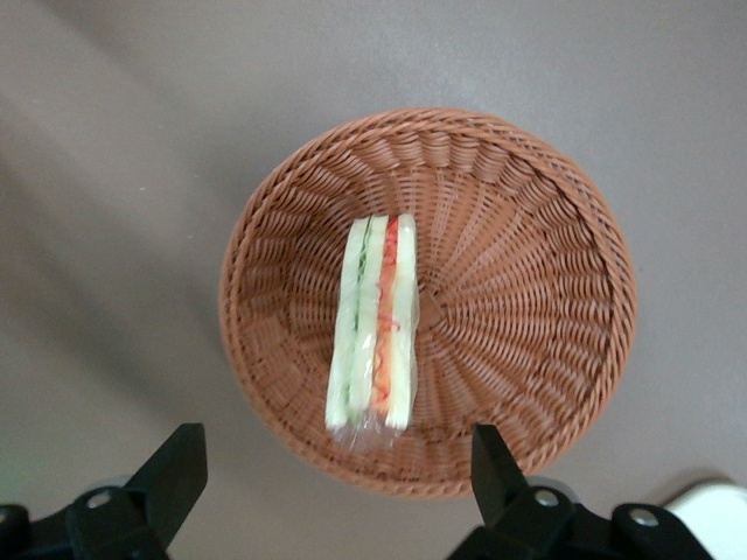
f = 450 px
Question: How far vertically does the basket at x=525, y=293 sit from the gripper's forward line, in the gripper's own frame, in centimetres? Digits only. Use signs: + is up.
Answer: +1.6

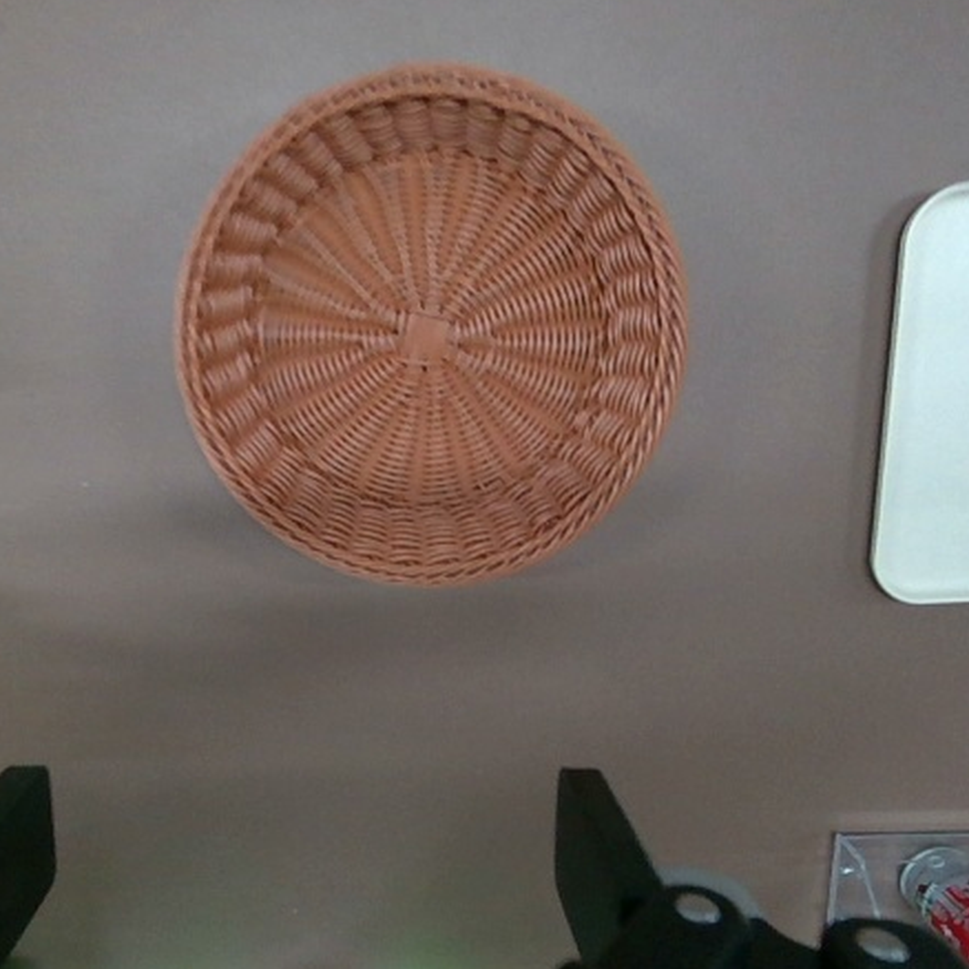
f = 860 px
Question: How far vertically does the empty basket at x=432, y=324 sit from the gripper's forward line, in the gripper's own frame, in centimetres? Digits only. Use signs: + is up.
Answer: +10.2

